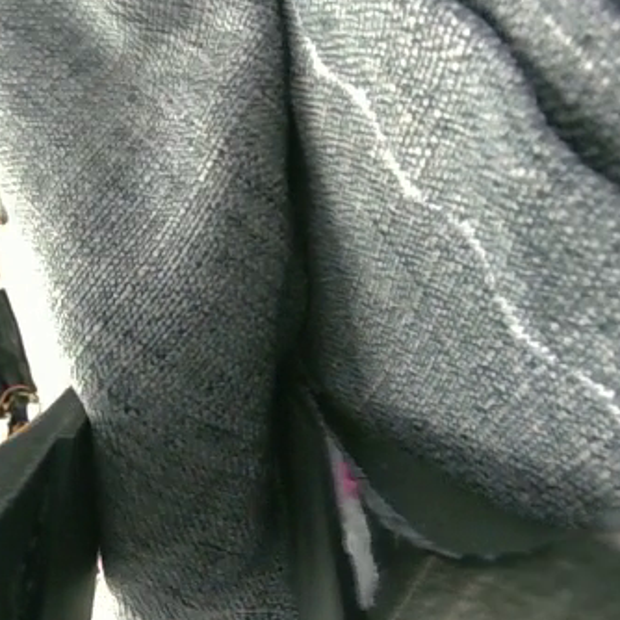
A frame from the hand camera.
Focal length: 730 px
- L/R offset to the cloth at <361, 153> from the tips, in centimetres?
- 2.3 cm right
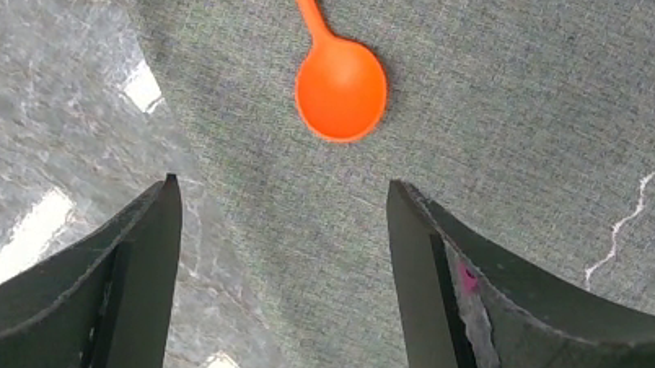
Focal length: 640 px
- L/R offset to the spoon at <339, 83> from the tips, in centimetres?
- 2.4 cm right
